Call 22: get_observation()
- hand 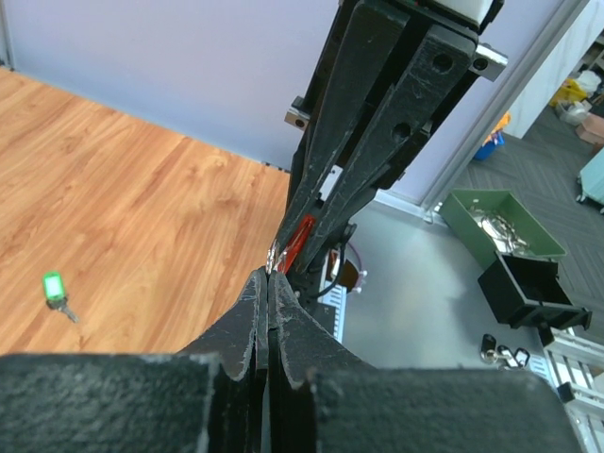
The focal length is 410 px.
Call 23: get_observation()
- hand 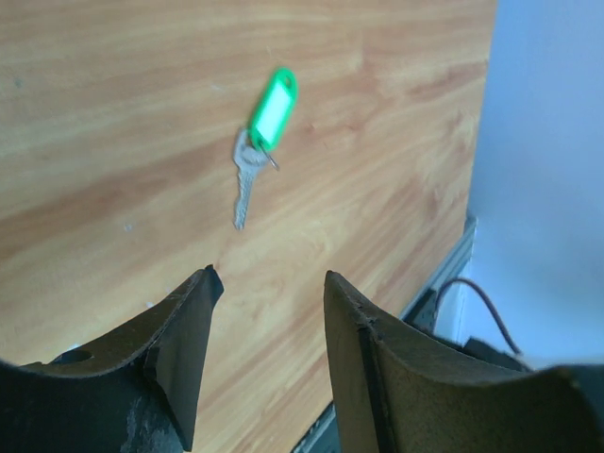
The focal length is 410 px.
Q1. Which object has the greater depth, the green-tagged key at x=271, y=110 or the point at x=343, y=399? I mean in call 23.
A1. The green-tagged key at x=271, y=110 sits farther back.

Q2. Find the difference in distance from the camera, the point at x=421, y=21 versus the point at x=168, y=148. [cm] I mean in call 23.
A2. The gap is 18.1 cm.

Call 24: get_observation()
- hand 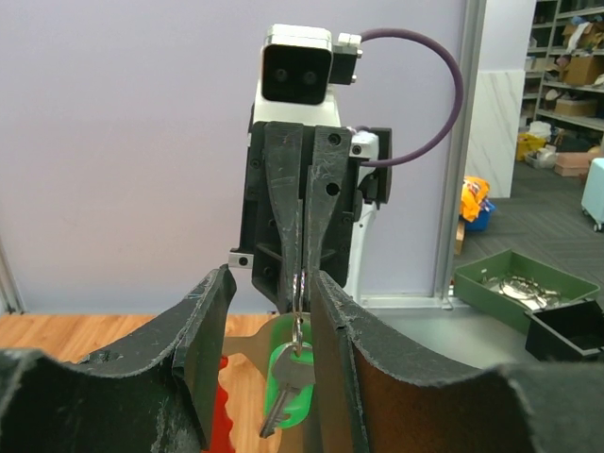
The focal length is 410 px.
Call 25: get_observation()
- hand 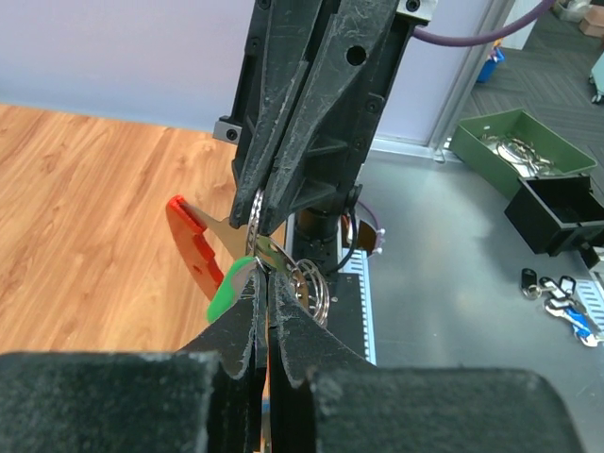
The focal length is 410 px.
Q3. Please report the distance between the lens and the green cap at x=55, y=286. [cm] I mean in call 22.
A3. I'd estimate 52.0 cm.

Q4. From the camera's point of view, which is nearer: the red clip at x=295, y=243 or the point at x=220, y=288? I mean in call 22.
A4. It looks like the red clip at x=295, y=243 is nearer.

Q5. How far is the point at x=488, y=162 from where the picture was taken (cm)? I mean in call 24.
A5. The camera is 395.1 cm from the point at x=488, y=162.

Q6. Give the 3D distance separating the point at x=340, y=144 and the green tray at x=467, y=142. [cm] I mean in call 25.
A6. Close to 74.4 cm.

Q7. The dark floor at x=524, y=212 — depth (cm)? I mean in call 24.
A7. Maybe 367.5 cm.

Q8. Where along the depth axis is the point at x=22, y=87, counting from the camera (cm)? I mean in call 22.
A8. 79.7 cm from the camera.

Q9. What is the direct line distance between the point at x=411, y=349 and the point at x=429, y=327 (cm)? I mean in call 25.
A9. About 4.9 cm apart.

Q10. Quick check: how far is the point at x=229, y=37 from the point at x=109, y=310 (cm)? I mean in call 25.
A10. approx 52.8 cm

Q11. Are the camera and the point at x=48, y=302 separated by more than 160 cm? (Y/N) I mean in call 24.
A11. N

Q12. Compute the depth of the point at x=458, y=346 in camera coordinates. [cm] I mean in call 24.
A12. I'd estimate 78.4 cm.

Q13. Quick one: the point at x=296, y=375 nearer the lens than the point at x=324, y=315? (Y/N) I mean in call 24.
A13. N

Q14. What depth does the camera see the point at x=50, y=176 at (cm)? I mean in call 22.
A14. Looks like 65.6 cm.

